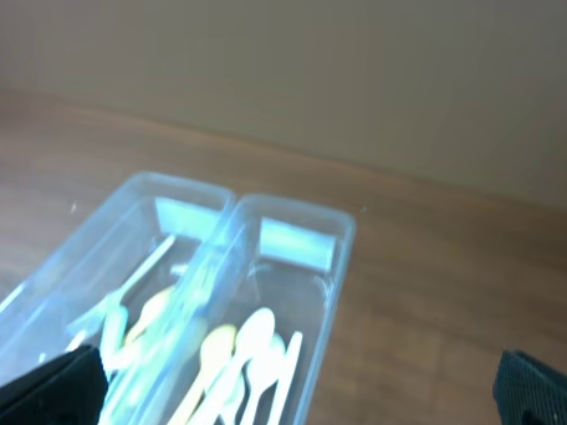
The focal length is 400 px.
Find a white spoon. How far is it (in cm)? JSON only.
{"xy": [266, 363], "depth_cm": 40.1}
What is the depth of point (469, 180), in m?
0.632
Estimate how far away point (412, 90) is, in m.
0.568
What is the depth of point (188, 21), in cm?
61.0
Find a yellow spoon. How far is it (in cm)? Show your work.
Pixel: (156, 303)
Endpoints: (124, 344), (171, 285)
Apparent size = √((171 − 124)² + (344 − 285)²) = 75 px
Actual size ≈ 8.1 cm
Depth = focal length × actual size ÷ apparent size = 400 × 8.1 ÷ 75 = 43.2 cm
